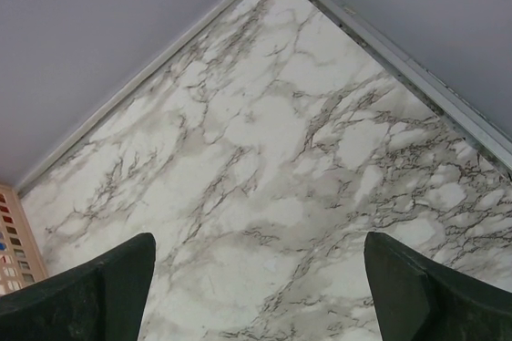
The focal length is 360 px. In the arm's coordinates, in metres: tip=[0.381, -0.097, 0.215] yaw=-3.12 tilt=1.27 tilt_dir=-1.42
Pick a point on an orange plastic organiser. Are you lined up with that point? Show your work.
Orange plastic organiser: at (12, 258)
Where the gripper would land if it went straight down: (351, 288)
Gap right in the image: about -0.406 m
Gap up in the image: about 0.051 m
Image right, in the arm's axes = (cos(yaw), sin(yaw)) = (cos(-3.12), sin(-3.12)) = (-1.000, -0.022)
Image up, in the arm's axes = (-sin(yaw), cos(yaw)) = (0.022, -1.000)
Move = gap right * image right + gap up * image up = -0.406 * (-1.000, -0.022) + 0.051 * (0.022, -1.000) = (0.407, -0.042) m
Target = tip + move = (0.381, -0.097) + (0.407, -0.042) = (0.788, -0.139) m
Distance to move = sqrt(0.407^2 + (-0.042)^2) = 0.409 m
Lined up (within 0.02 m)? 0.409 >= 0.02, so no
